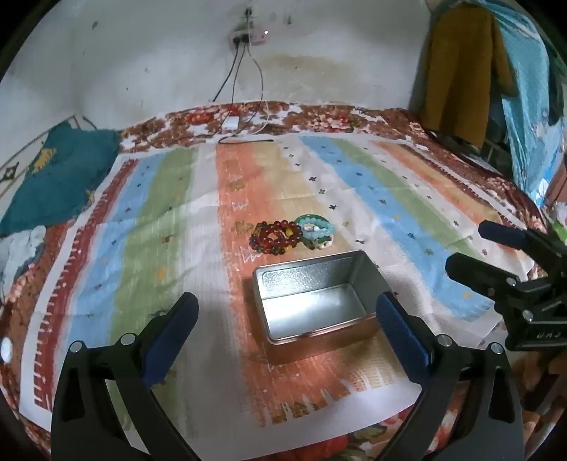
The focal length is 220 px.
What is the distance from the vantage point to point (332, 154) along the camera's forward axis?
0.69 meters

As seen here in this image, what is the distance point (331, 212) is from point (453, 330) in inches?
12.61

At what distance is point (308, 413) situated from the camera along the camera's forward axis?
0.15 metres

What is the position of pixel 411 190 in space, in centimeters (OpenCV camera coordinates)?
(35.7, -12.6, 54.7)

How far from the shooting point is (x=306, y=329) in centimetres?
25.1

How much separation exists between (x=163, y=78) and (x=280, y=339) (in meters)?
1.18

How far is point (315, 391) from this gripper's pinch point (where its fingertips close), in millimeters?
132

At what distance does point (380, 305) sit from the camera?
106mm

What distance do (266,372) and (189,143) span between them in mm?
797

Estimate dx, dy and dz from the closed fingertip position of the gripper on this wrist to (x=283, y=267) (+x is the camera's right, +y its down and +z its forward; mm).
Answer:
(-4, 3, 117)

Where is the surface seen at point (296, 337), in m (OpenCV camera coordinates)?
(0.008, 0.092, 0.180)

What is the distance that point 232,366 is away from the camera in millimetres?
205

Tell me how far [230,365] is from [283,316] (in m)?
0.09

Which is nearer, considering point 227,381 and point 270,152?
point 227,381

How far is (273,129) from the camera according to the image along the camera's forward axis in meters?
0.83

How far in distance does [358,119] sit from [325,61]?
377 millimetres

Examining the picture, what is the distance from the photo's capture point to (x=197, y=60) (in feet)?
2.39

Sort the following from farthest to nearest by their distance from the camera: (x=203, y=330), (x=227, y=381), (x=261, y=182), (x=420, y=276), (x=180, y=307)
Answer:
(x=261, y=182)
(x=420, y=276)
(x=203, y=330)
(x=227, y=381)
(x=180, y=307)

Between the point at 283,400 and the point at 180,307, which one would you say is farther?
the point at 283,400

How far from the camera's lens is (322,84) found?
0.98 meters

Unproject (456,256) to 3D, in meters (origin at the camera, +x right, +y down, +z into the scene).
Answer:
(0.106, 0.014, 0.106)

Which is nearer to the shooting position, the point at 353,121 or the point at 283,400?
the point at 283,400

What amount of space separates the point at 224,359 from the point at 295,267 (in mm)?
137

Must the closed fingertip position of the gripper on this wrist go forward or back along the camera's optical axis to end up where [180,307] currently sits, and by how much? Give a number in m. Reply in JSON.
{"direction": "back", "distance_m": 0.040}

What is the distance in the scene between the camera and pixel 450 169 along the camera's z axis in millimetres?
761

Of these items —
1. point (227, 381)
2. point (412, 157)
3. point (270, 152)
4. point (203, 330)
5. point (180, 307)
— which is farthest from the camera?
point (412, 157)

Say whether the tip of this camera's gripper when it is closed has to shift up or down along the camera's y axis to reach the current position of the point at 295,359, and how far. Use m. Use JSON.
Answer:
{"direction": "down", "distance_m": 0.102}
